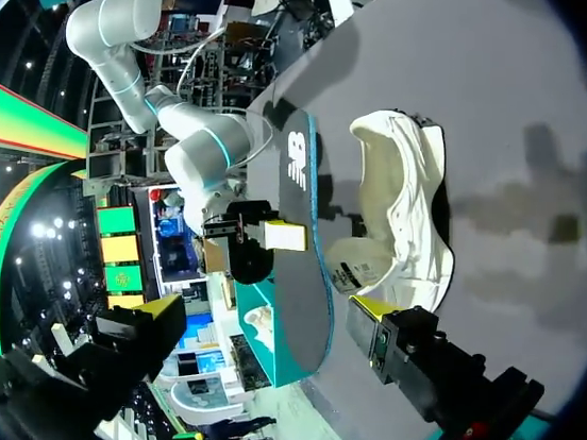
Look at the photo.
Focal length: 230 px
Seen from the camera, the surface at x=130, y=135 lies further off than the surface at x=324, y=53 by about 1.27 meters.
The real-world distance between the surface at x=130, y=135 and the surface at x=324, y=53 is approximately 2.15 meters.
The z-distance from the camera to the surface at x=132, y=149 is 1.87 meters.
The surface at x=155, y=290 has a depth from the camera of 5.79 meters.
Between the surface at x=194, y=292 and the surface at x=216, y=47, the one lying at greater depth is the surface at x=194, y=292.
